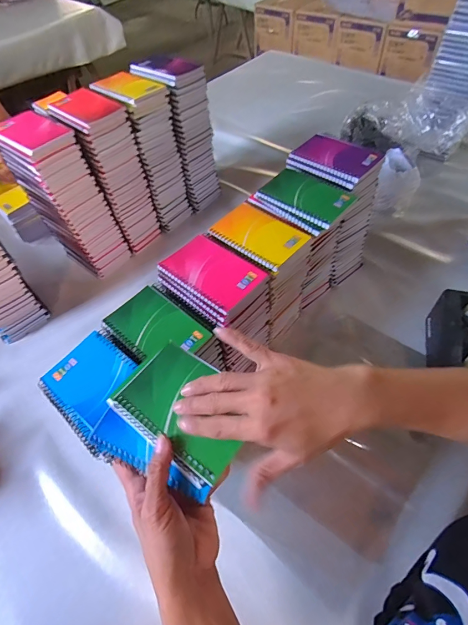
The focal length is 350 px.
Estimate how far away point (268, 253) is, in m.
0.536
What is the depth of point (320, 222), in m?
0.567
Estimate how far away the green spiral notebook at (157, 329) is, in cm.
45.1
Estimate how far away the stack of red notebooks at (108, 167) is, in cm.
72.0
